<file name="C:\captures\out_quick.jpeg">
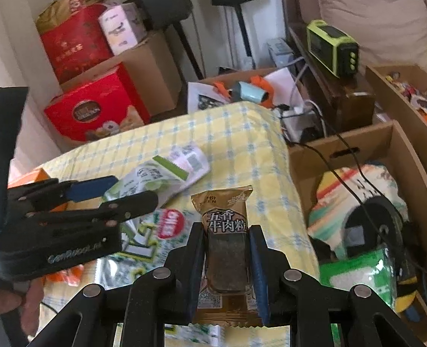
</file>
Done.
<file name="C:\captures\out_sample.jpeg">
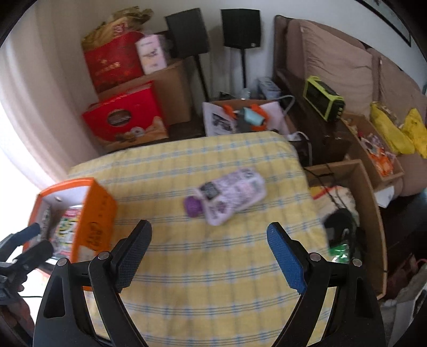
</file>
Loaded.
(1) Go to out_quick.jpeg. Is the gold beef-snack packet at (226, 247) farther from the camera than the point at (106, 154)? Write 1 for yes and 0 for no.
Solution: 0
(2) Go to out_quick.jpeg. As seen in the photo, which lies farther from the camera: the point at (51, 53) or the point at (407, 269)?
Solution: point at (51, 53)
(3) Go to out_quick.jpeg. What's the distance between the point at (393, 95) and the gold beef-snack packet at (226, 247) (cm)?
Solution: 60.8
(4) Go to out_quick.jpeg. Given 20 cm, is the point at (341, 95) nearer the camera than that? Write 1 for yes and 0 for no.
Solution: 0
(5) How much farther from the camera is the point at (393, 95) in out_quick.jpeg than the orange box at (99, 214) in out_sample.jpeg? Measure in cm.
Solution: 22.2
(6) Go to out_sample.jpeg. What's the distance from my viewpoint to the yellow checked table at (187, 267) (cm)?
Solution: 19.4
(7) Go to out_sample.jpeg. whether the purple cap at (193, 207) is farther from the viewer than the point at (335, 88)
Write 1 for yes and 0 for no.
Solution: 0
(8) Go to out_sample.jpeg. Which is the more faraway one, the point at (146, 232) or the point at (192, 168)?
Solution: point at (192, 168)
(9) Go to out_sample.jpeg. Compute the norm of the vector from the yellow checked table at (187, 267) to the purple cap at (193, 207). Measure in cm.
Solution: 8.4
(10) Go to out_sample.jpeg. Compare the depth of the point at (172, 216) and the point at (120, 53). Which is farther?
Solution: point at (120, 53)
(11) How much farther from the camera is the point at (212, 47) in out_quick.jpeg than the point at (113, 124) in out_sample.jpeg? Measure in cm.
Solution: 40.6
